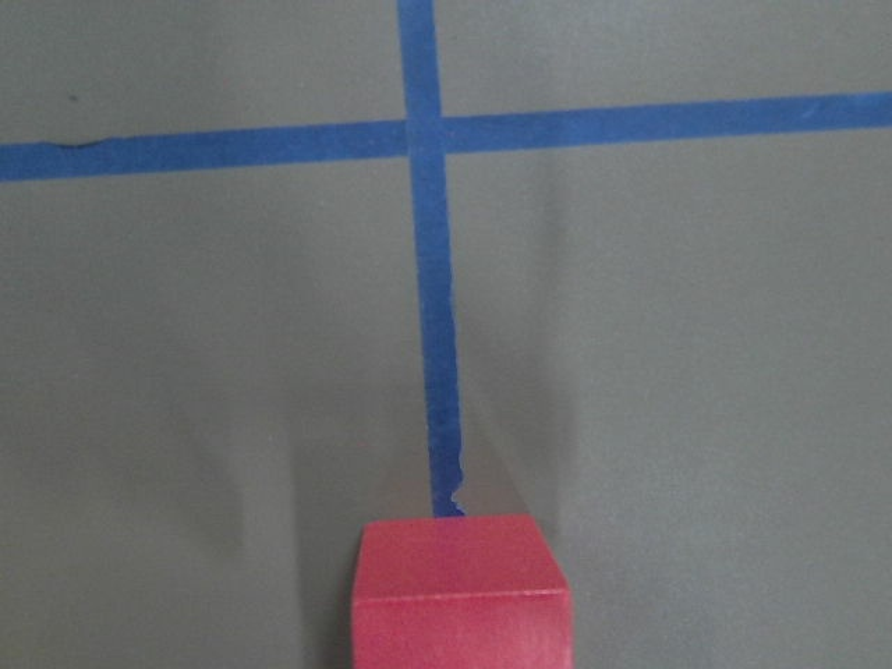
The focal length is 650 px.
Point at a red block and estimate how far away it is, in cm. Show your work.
Pixel: (453, 593)
Endpoints: (353, 592), (569, 592)
Size in pixels = 569 - 353 = 216 px
Actual size ~ 4.9 cm
Depth = focal length * actual size / size in pixels = 650 * 4.9 / 216 = 14.7 cm
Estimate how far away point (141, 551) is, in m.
0.191
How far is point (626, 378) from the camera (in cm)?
19.0
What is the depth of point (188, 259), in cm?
18.3
